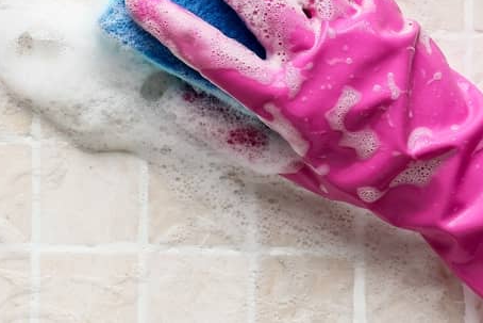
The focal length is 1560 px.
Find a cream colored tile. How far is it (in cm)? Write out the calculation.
Location: (85, 189)
Endpoints: (40, 170), (138, 224)
Apparent size = √((138 - 40)² + (224 - 170)²) = 112 px
Physical size ≈ 5.9 cm
Distance = focal length × physical size / apparent size = 1560 × 5.9 / 112 = 82.2 cm
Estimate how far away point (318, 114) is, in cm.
77.6
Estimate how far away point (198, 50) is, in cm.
77.4
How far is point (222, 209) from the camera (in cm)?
81.9
